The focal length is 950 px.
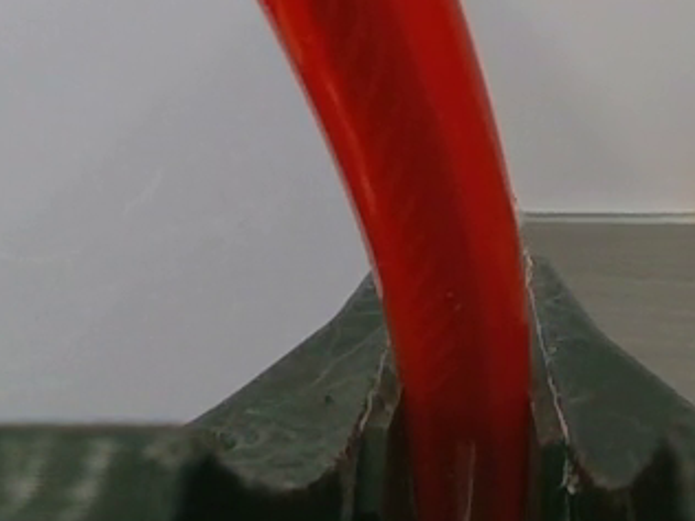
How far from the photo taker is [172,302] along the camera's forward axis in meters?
0.795

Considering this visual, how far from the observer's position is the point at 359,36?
75 millimetres

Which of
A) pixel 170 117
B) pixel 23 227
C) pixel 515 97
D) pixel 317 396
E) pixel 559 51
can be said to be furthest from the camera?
pixel 515 97

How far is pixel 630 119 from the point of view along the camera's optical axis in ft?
2.862

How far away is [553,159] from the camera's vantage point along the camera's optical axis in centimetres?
96.7

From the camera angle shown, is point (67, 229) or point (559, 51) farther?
point (559, 51)

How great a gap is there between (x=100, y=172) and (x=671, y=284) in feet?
1.611

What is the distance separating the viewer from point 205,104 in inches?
31.78

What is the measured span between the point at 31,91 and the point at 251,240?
0.229 metres

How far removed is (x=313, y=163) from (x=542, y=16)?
0.828 ft

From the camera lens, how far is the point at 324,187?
0.912m

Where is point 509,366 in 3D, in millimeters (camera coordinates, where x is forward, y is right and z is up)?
(96, 16, -11)

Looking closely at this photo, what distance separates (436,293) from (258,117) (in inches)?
30.55

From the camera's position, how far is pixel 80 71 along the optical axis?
0.725 metres

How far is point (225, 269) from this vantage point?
830 mm

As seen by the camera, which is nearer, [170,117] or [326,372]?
[326,372]

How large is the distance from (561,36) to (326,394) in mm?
810

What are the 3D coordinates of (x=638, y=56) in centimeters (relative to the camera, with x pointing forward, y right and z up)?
(81.5, 26.1, 18.3)

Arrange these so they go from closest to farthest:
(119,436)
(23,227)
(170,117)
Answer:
(119,436) < (23,227) < (170,117)

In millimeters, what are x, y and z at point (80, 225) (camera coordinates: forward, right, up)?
(732, -192, 28)

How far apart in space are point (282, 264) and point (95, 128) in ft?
0.707

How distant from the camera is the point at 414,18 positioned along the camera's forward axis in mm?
75

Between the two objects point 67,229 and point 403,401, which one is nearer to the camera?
point 403,401
